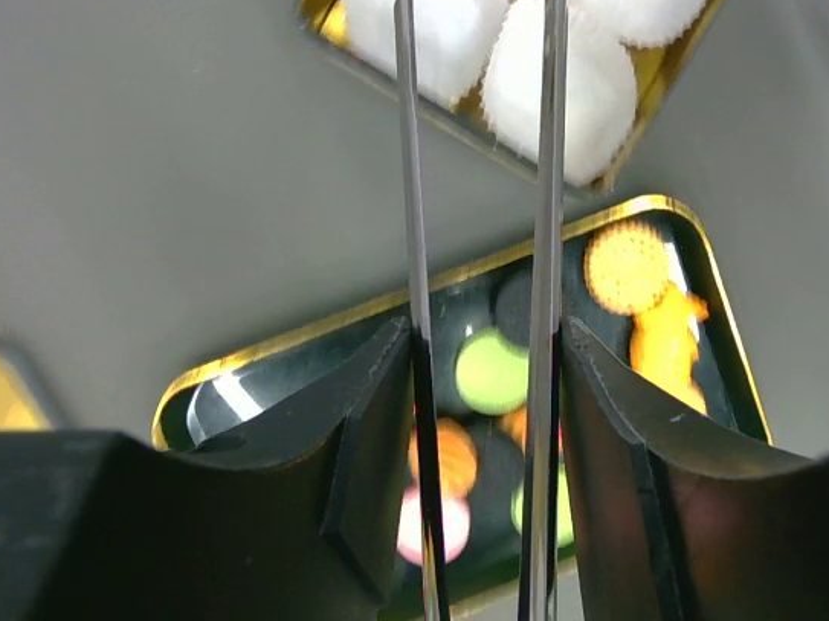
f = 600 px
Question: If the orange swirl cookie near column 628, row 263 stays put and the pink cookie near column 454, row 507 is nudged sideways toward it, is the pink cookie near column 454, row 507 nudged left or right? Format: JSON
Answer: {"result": "right"}

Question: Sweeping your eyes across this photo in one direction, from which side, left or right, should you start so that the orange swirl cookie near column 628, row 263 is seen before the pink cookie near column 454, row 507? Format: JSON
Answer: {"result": "right"}

